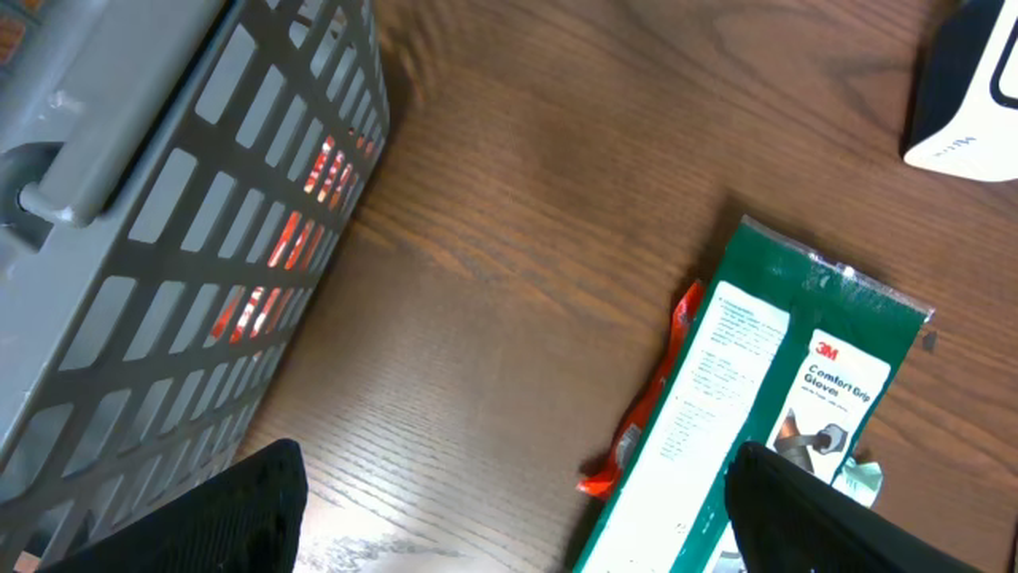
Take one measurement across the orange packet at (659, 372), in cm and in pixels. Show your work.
True size: about 16.1 cm
Edge pixels: (592, 495), (704, 291)
Size in pixels = sqrt((704 - 592)^2 + (495 - 291)^2) = 233 px
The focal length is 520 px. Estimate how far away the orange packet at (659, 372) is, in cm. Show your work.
Distance from the camera = focal length * true size / size in pixels = 520 * 16.1 / 233 = 35.9 cm
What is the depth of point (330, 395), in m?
0.36
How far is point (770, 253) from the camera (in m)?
0.34
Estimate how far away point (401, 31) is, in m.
0.38
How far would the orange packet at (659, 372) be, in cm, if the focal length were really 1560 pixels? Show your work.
Distance from the camera = focal length * true size / size in pixels = 1560 * 16.1 / 233 = 107.8 cm
